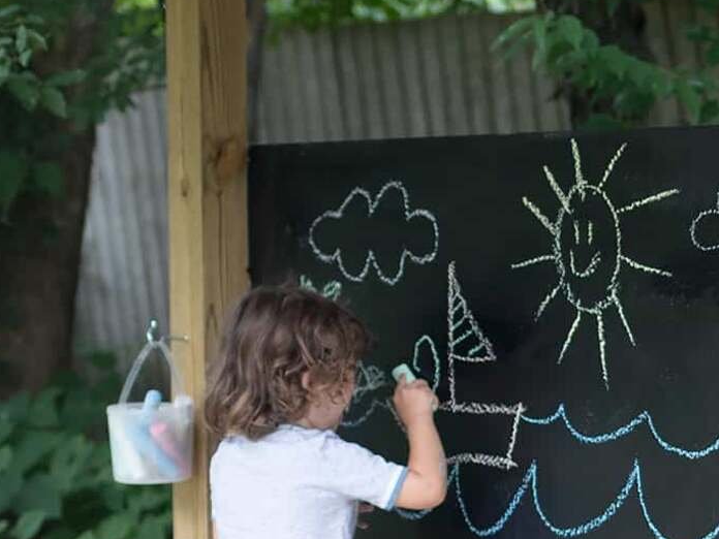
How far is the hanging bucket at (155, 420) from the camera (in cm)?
360.2
